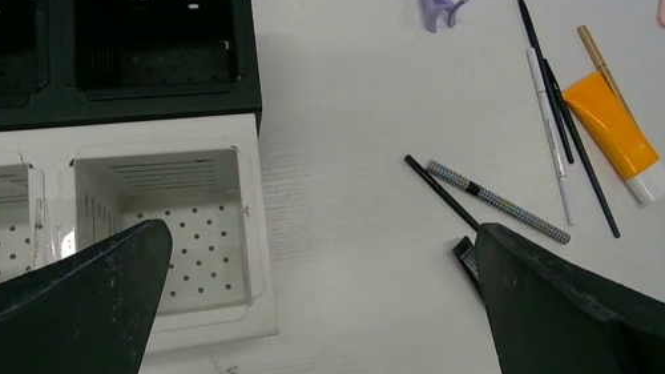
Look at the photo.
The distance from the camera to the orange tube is 0.435m.
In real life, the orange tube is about 0.115m long.
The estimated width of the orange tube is 0.034m.
